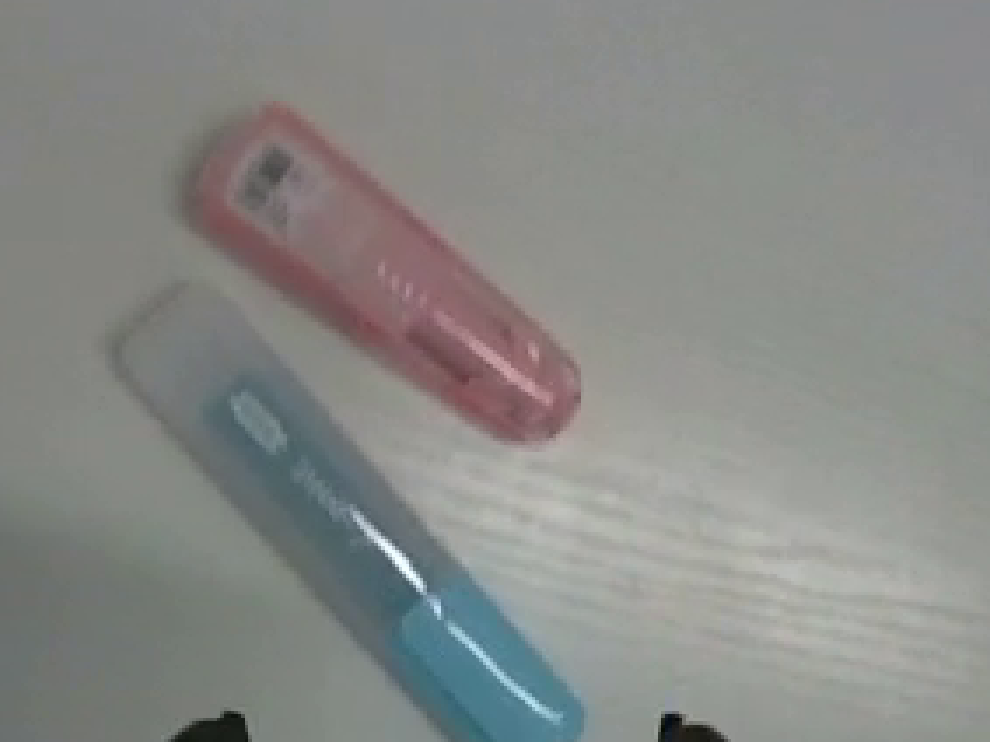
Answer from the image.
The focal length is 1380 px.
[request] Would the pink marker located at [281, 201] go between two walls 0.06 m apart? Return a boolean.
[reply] True
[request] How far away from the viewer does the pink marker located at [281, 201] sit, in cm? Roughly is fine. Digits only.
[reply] 26
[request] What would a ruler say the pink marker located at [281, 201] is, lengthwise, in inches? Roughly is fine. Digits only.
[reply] 3
